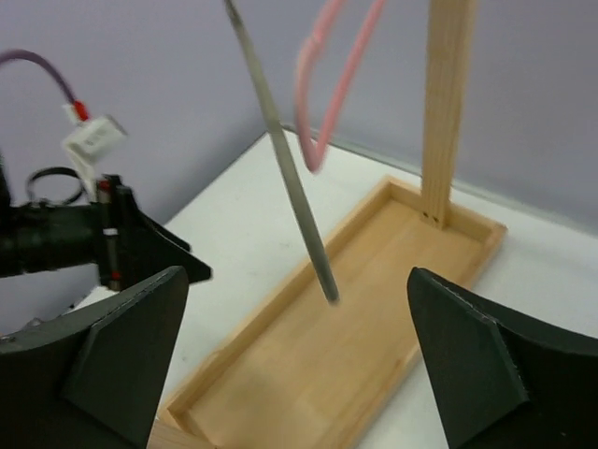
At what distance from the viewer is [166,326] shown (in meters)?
0.13

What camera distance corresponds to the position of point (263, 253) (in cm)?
73.5

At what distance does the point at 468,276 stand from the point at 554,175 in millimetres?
243

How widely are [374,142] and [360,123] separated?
0.185 ft

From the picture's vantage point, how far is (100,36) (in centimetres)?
65.2

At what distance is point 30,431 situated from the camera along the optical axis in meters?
0.07

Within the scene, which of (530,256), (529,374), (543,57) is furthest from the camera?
(530,256)

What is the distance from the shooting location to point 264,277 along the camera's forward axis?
0.70 m

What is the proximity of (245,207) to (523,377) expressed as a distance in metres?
0.78

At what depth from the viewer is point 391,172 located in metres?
0.80

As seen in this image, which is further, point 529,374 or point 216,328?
point 216,328

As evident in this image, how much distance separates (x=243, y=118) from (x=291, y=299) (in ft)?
1.84

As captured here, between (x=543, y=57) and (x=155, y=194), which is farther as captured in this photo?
(x=155, y=194)

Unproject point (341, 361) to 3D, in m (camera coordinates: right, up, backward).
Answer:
(0.068, -0.212, -0.562)

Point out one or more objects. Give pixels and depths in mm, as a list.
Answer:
- slim post [448,103]: 484 mm

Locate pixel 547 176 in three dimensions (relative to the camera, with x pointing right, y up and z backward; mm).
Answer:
(430, 81, -626)

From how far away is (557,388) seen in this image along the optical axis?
6.4cm

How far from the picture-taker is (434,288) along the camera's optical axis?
121mm
